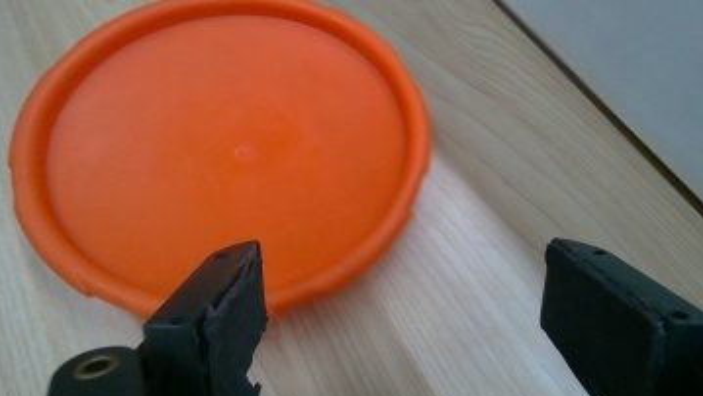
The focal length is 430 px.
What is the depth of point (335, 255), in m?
0.147
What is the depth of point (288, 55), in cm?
18.4
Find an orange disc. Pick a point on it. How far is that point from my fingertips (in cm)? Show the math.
Where the fingertips would meet: pixel (401, 259), depth ≈ 11.2 cm
Orange disc: pixel (222, 126), depth ≈ 17.1 cm
Forward = object depth - fingertip depth = 17.1 - 11.2 = 5.9 cm
Right of the fingertips ≈ -6.7 cm
Down from the fingertips ≈ -5.0 cm
Straight-line distance = √(forward² + right² + down²) = √(5.9² + (-6.7)² + (-5.0)²) = 10.2 cm
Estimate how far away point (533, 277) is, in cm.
16.2
